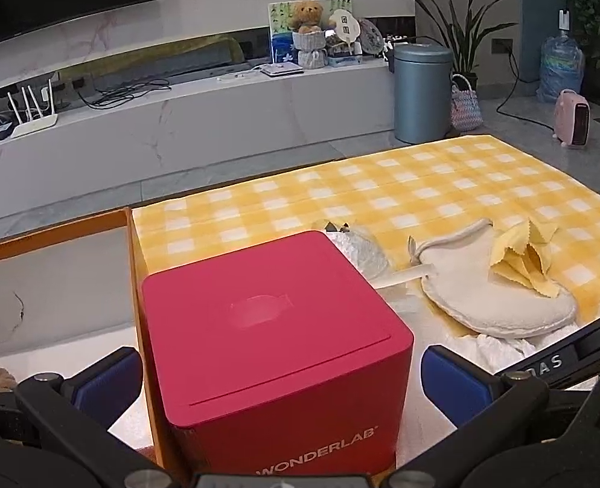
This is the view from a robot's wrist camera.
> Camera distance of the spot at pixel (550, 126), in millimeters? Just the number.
1936
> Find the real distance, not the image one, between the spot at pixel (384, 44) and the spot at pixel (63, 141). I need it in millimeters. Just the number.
1424
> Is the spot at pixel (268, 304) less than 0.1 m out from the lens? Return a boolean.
False
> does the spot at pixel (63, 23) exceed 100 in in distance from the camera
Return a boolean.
False
